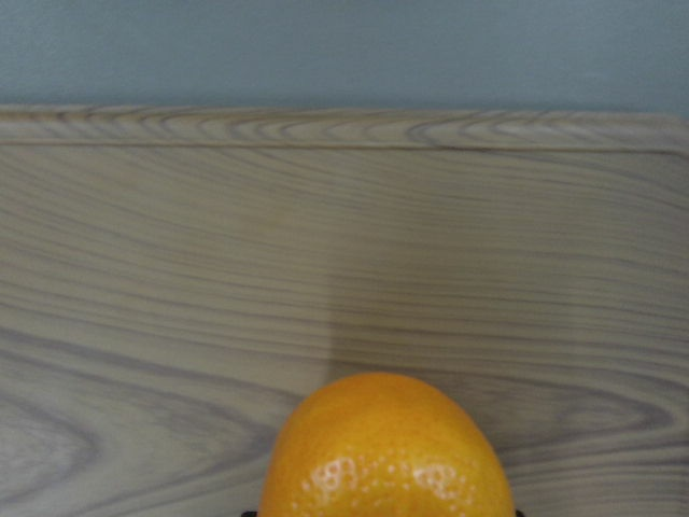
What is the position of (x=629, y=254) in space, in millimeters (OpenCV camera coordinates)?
(96, -2, 168)

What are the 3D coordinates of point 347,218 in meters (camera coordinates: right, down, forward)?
(0.001, -0.014, 0.167)

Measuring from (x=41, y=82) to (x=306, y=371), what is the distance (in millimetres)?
134

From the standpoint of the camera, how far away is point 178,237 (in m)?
0.166

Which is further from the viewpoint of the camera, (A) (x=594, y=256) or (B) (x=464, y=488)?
(A) (x=594, y=256)

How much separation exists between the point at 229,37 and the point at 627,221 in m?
0.148

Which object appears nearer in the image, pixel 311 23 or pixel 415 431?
pixel 415 431

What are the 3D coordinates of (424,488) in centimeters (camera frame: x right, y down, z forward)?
(1.8, 5.1, 11.1)

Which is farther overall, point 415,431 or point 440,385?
point 440,385

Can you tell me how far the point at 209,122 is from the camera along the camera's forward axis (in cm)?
16.5

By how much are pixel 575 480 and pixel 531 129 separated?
0.120 m

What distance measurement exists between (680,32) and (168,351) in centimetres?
20.7

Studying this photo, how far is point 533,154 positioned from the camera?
0.166 metres

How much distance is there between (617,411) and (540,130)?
0.323 feet

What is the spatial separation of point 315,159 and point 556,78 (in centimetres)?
8.8

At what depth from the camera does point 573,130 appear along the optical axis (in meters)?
0.166

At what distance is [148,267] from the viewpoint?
0.166m

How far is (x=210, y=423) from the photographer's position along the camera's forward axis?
170mm

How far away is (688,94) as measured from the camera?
17.3 centimetres

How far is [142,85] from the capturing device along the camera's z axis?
172 millimetres

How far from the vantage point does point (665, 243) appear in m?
0.168
